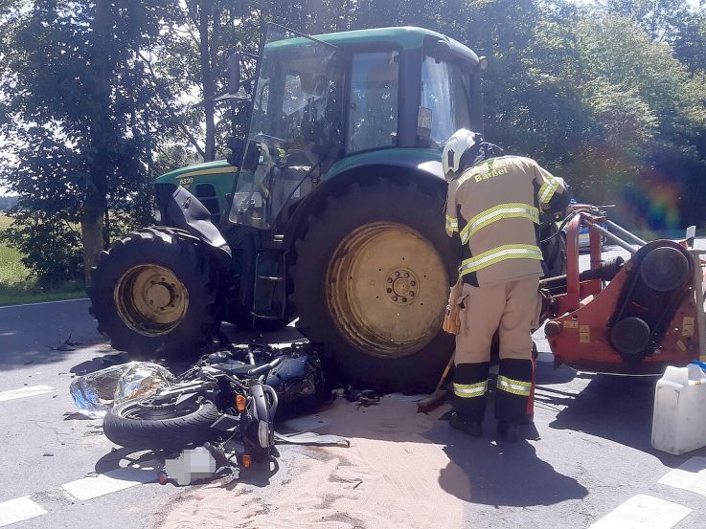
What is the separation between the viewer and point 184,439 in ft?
12.7

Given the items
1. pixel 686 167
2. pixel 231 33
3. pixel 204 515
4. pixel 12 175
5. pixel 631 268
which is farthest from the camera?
pixel 686 167

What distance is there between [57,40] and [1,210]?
4045mm

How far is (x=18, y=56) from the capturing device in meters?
14.2

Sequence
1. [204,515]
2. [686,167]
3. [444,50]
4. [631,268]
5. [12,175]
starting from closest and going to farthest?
[204,515], [631,268], [444,50], [12,175], [686,167]

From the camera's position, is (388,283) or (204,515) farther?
(388,283)

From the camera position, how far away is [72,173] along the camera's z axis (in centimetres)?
1352

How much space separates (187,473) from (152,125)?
12.5 m

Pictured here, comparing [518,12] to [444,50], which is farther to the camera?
[518,12]

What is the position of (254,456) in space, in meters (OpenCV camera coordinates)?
(-0.54, 1.05, 3.77)

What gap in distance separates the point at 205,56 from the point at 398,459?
17.3 m

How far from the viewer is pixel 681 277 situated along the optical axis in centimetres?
456

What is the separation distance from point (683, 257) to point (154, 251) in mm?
4162

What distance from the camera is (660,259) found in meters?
4.59

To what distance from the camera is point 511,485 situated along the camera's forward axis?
3659mm

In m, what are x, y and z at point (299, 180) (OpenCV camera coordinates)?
(-0.45, -0.70, 5.73)

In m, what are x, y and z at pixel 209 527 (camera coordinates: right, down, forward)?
(-0.65, 1.19, 3.11)

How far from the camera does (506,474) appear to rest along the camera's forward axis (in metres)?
3.80

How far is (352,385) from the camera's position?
5.12 m

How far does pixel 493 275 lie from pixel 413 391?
1.20 metres

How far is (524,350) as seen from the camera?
4.29m

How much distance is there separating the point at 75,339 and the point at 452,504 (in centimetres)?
571

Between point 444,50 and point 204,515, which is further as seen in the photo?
point 444,50
